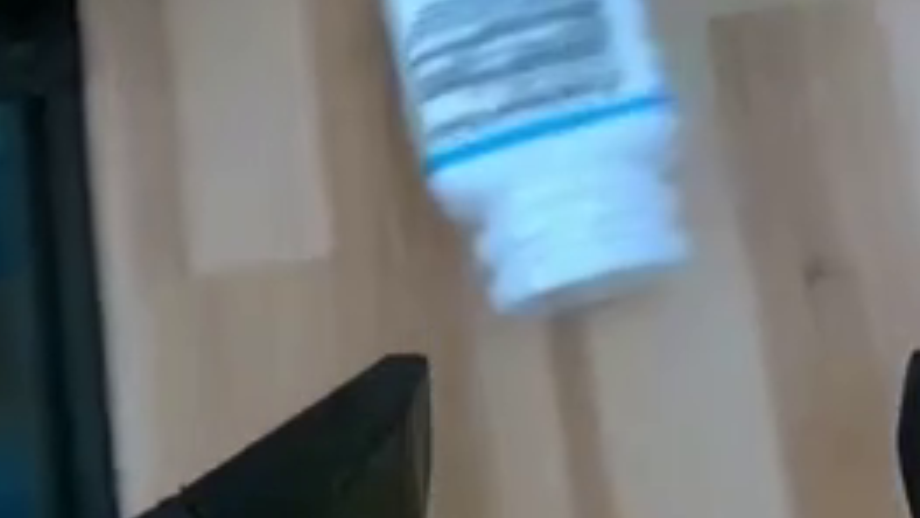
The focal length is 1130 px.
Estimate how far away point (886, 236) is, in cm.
23.4
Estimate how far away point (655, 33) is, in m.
0.247
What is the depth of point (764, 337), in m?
0.233
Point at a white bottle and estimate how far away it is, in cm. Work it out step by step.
Pixel: (540, 110)
Opposite edges: (410, 118), (657, 54)
Size in the image = sqrt((657 - 410)^2 + (118 - 54)^2) = 255 px
Real size ≈ 4.7 cm
Distance from the camera = focal length * real size / size in the image = 1130 * 4.7 / 255 = 20.8 cm
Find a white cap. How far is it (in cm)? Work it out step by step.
Pixel: (578, 236)
Opposite edges: (479, 260), (679, 210)
Size in the image = sqrt((679 - 479)^2 + (260 - 210)^2) = 206 px
Real size ≈ 3.9 cm
Distance from the camera = focal length * real size / size in the image = 1130 * 3.9 / 206 = 21.4 cm
